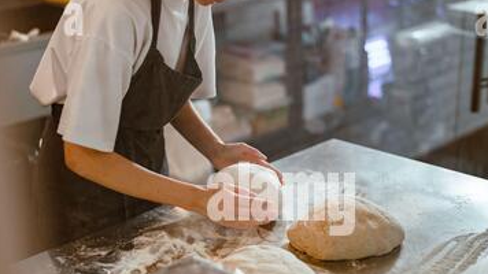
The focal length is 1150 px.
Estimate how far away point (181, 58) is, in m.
2.92
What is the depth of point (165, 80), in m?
2.80
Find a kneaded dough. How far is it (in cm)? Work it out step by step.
Location: (352, 244)
Edges: (288, 237), (402, 230)
Size in the image = √((402 − 288)² + (237 − 230)²) = 114 px
Physical size ≈ 26.0 cm
Distance = focal length × physical size ÷ size in the image = 1150 × 26.0 ÷ 114 = 262.3 cm
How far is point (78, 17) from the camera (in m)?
2.59
